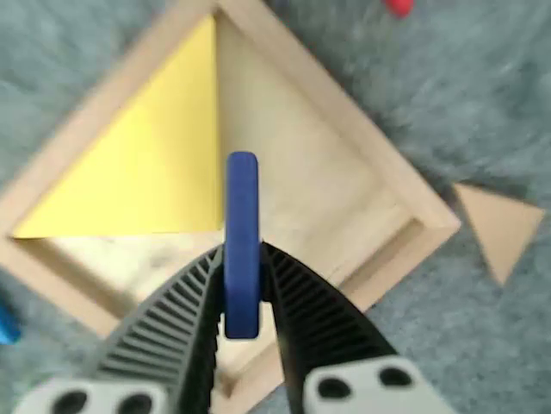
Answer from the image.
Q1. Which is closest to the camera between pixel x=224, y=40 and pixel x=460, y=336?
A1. Pixel x=224, y=40

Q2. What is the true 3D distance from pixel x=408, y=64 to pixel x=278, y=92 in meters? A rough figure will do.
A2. 0.04 m

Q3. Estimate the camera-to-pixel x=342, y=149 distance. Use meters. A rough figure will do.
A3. 0.12 m

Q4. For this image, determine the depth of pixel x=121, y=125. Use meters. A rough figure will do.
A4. 0.11 m

